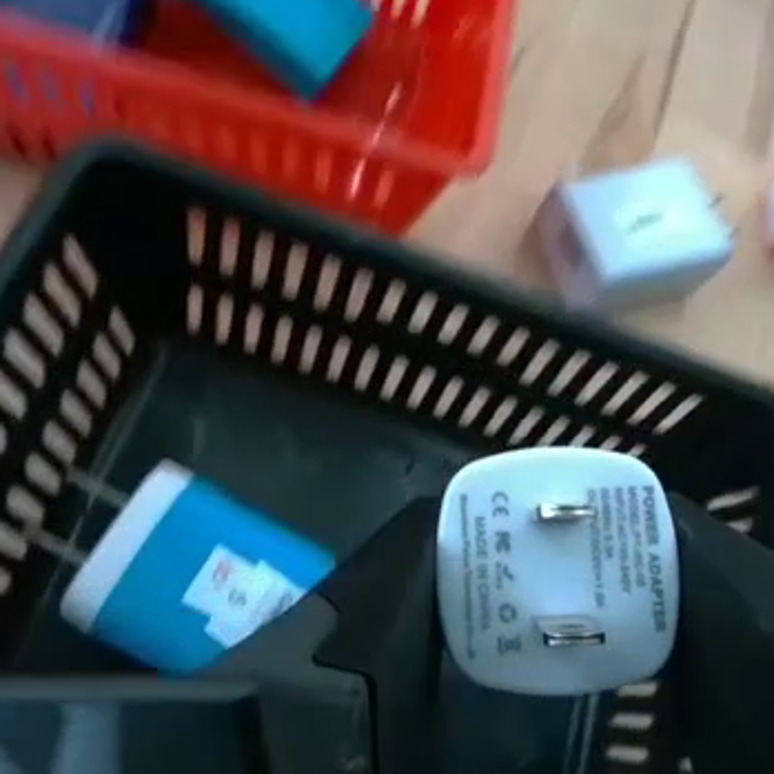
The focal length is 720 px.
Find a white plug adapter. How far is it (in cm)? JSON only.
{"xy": [544, 566], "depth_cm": 8.6}
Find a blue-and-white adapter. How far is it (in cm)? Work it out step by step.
Position in the image: (185, 568)
Endpoints: (149, 665), (242, 504)
Size in the image = √((242 - 149)² + (665 - 504)²) = 186 px
Actual size ≈ 3.2 cm
Distance = focal length × actual size / size in the image = 720 × 3.2 / 186 = 12.4 cm
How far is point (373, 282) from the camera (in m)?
0.148
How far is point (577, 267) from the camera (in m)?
0.204
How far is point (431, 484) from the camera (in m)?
0.179
